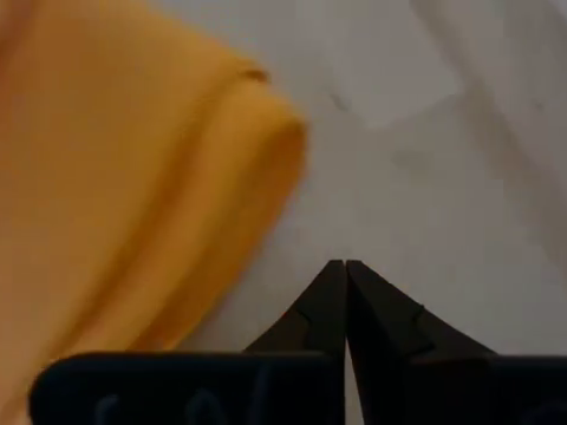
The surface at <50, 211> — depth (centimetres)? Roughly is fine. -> 13 centimetres.
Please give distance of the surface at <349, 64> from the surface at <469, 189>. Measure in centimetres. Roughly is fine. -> 7 centimetres.
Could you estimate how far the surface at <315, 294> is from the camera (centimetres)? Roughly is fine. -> 8 centimetres.
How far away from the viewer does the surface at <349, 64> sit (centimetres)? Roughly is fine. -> 15 centimetres.
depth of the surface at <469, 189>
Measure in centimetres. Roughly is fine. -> 13 centimetres.
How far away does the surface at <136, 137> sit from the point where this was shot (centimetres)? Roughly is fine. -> 13 centimetres.
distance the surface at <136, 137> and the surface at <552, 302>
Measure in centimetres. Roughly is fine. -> 14 centimetres.
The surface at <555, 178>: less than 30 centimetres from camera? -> Yep.
